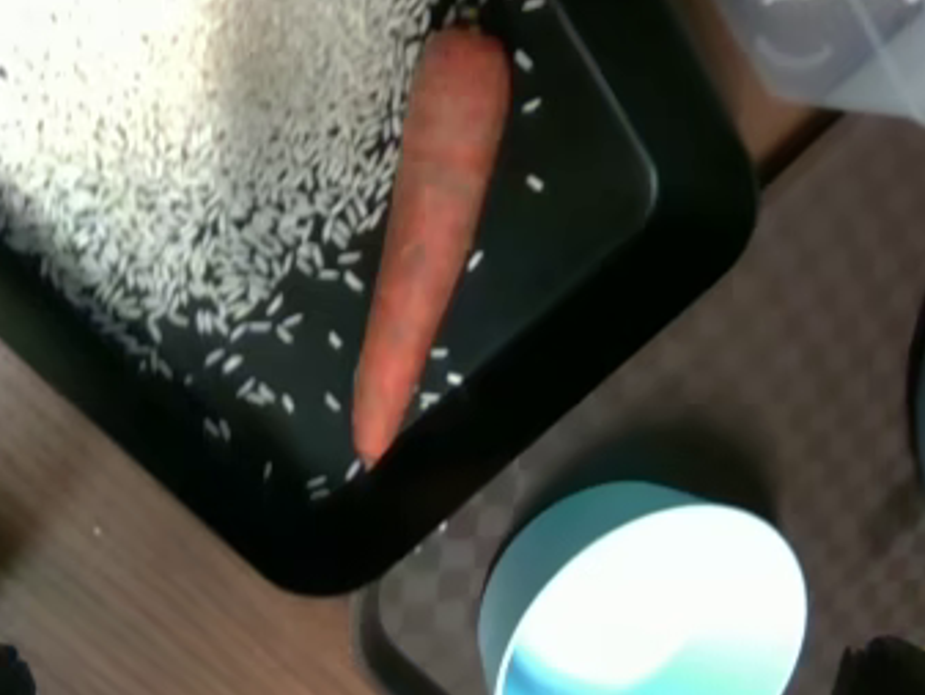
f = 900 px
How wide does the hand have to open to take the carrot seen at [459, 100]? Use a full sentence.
The carrot seen at [459, 100] has a width of 2.3 cm.
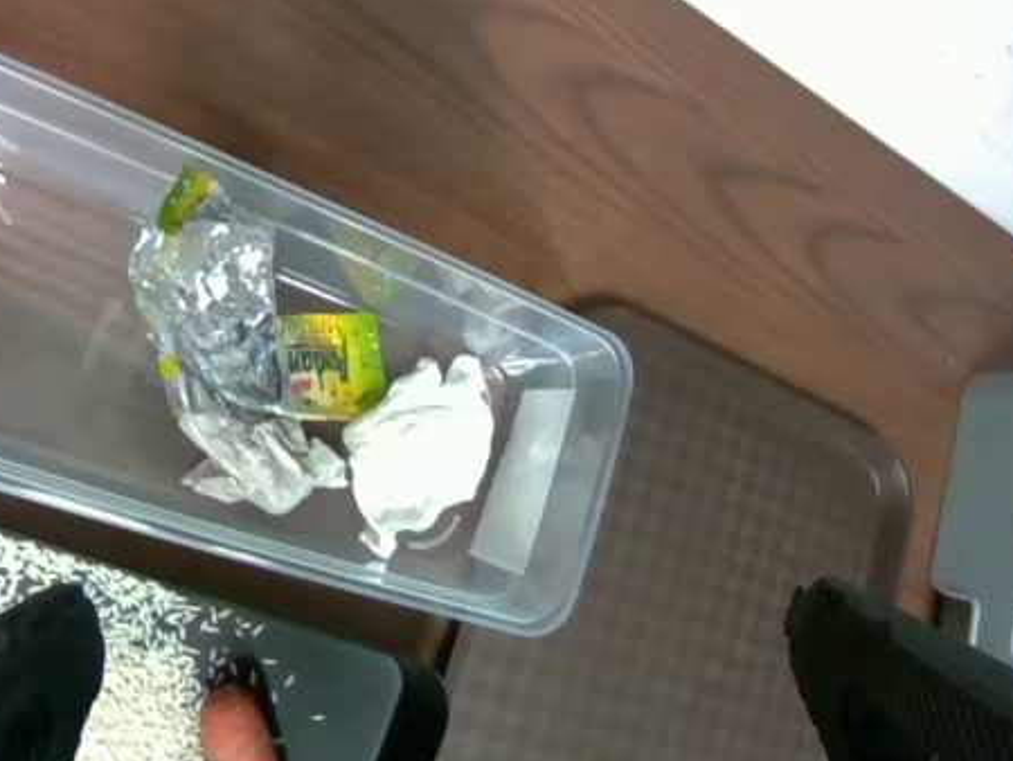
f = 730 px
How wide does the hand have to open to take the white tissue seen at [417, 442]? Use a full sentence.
The white tissue seen at [417, 442] has a width of 6.3 cm.
